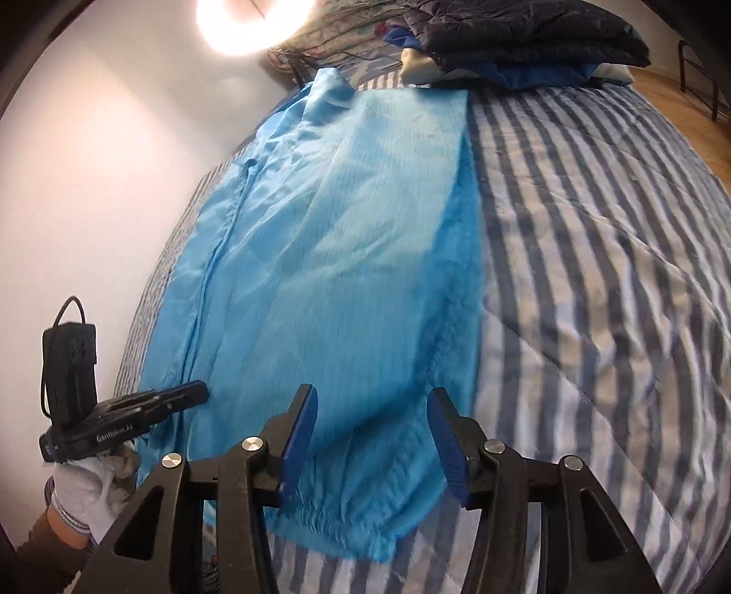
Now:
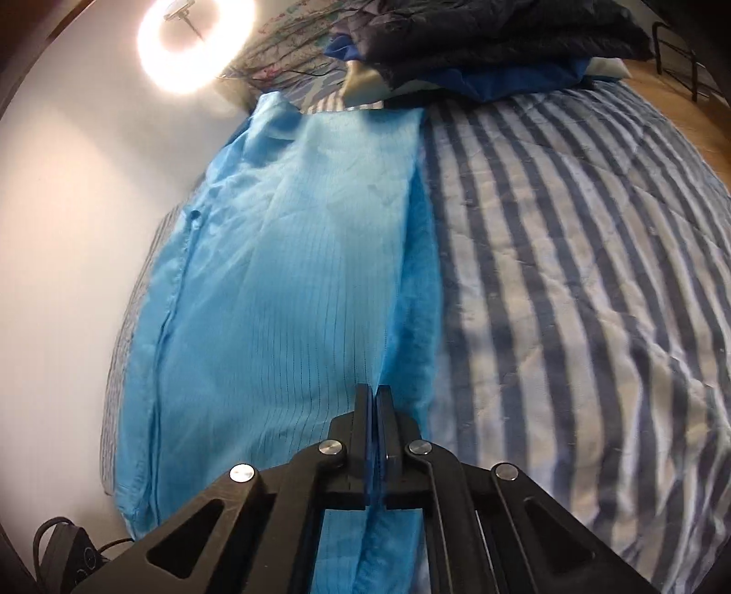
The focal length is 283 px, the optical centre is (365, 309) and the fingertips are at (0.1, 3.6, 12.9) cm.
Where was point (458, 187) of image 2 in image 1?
[492, 142]
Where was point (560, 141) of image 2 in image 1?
[568, 120]
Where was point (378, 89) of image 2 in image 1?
[431, 72]
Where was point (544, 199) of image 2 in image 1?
[553, 152]
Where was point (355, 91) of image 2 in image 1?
[411, 72]
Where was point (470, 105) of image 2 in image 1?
[501, 92]
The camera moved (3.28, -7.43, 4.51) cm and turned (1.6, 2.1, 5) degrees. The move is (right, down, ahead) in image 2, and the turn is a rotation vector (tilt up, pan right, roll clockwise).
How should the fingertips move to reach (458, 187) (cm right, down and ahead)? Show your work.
In image 1: (492, 142)
Lens distortion: too large to triangulate
Estimated depth ≈ 17.3 cm
Right of the camera ≈ 6.4 cm
Down from the camera ≈ -8.4 cm
From the fingertips = (right, down, depth) - fingertips = (6.4, -8.4, 17.3) - (0.1, 3.6, 12.9) = (6.3, -12.0, 4.4) cm
Is that point where the fingertips would close? no
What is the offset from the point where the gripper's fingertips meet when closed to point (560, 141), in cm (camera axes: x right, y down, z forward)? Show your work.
In image 1: (568, 120)
Lens distortion: too large to triangulate
Estimated depth ≈ 14.6 cm
Right of the camera ≈ 14.7 cm
Down from the camera ≈ -12.7 cm
From the fingertips = (right, down, depth) - fingertips = (14.7, -12.7, 14.6) - (0.1, 3.6, 12.9) = (14.6, -16.3, 1.7) cm
Is that point where the fingertips would close? no
